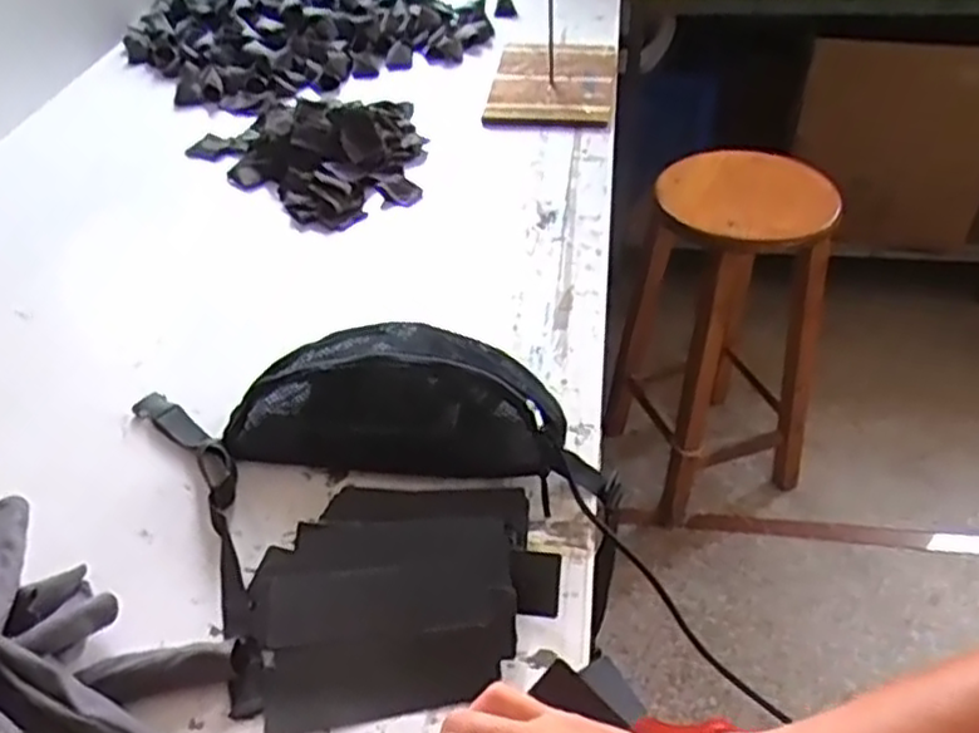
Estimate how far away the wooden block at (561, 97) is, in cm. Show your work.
Edges: (491, 83), (615, 87)
Physical span ≈ 18.7 cm
Apparent span = sqrt((615 - 491)^2 + (87 - 83)^2) = 124 px
Focal length ≈ 830 px
Distance = focal length * physical span / apparent span = 830 * 18.7 / 124 = 125.2 cm
